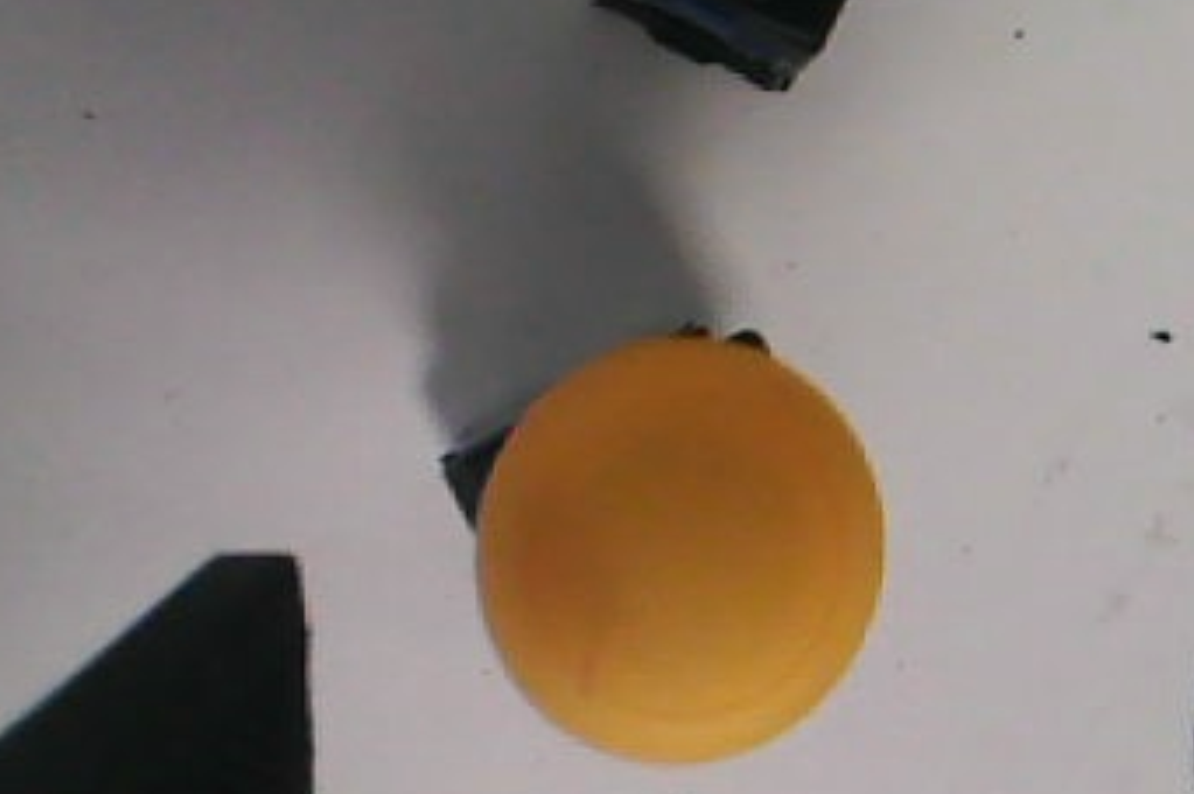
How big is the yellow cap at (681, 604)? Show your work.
Real size ≈ 4.0 cm
Endpoints: (681, 337), (681, 760)
Apparent size = 760 - 337 = 423 px
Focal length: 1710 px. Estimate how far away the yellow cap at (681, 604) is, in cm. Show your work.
Distance = focal length · real size / apparent size = 1710 · 4.0 / 423 = 16.2 cm
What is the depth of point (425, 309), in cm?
23.6
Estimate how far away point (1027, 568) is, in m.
0.248
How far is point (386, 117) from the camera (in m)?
0.237
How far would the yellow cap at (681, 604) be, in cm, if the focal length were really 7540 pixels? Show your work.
Distance = focal length · real size / apparent size = 7540 · 4.0 / 423 = 71.3 cm
